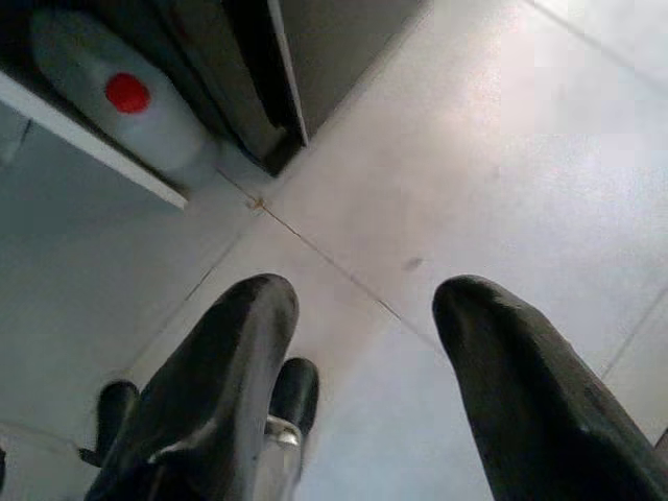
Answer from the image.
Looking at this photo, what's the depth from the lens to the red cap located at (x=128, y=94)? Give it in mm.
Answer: ~486 millimetres.
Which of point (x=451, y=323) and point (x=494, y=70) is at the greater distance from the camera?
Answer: Point (x=494, y=70).
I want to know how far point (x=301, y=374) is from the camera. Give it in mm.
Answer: ~635 millimetres.
